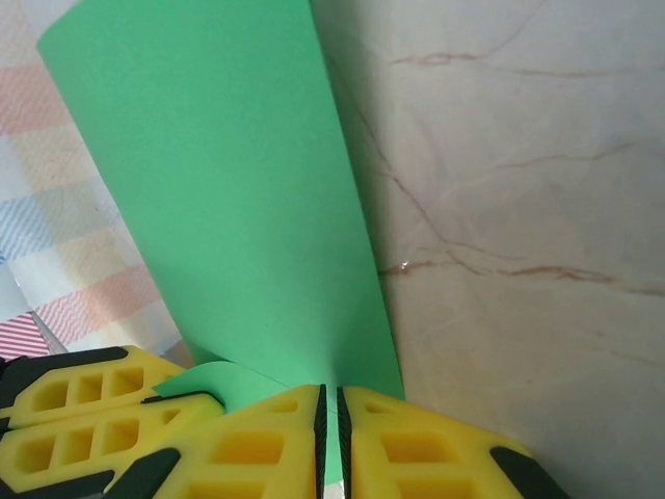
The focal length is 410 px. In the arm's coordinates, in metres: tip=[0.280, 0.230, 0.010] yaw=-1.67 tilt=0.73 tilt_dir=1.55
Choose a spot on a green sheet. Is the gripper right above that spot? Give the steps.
Green sheet: at (200, 101)
Spot straight below the gripper: (340, 399)
Error right in the picture: about -0.029 m
Error up in the picture: about 0.063 m
Picture right, in the arm's axes = (cos(yaw), sin(yaw)) = (cos(-1.67), sin(-1.67)) = (-0.099, -0.995)
Picture up, in the arm's axes = (-sin(yaw), cos(yaw)) = (0.995, -0.099)
Move = error right * picture right + error up * picture up = -0.029 * (-0.099, -0.995) + 0.063 * (0.995, -0.099) = (0.066, 0.023) m
Goal = tip + move = (0.280, 0.230) + (0.066, 0.023) = (0.346, 0.253) m
Distance to move = sqrt(0.066^2 + 0.023^2) = 0.070 m
Lined up (within 0.02 m)? 0.070 >= 0.02, so no
